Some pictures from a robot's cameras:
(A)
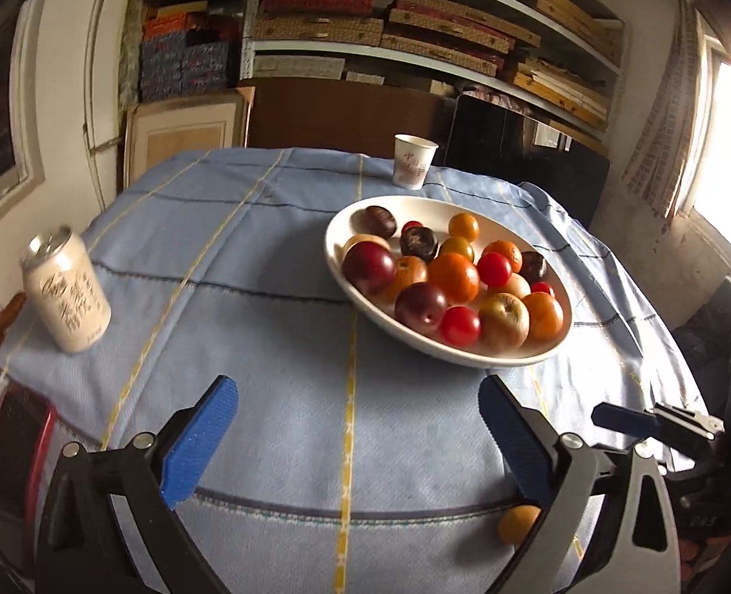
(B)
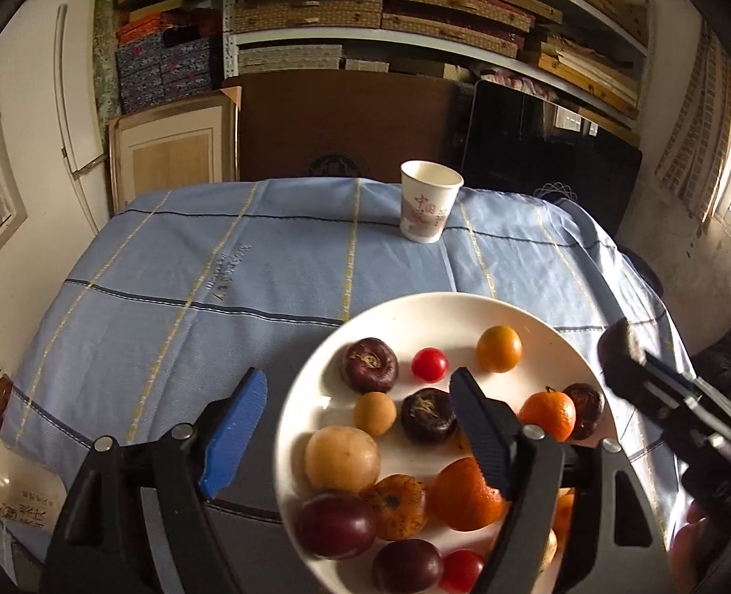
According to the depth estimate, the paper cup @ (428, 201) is twelve inches from the camera.
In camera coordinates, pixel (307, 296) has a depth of eleven inches.
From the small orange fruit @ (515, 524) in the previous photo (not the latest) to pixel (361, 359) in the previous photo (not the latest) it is six inches.
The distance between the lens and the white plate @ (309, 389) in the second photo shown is seven inches.
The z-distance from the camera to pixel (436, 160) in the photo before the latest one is forty-seven inches.
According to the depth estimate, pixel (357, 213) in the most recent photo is fifteen inches from the camera.
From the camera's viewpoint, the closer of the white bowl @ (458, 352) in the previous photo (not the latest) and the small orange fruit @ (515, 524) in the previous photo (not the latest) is the small orange fruit.
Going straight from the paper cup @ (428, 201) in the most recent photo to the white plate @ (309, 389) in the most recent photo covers nine inches.
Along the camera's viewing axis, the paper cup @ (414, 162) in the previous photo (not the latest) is seventeen inches out.
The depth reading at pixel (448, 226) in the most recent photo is fifteen inches.
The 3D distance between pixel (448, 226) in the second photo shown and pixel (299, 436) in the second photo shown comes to twelve inches.
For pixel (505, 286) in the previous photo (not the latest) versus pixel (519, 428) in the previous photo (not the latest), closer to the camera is pixel (519, 428) in the previous photo (not the latest).
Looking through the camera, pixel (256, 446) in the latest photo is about seven inches away.
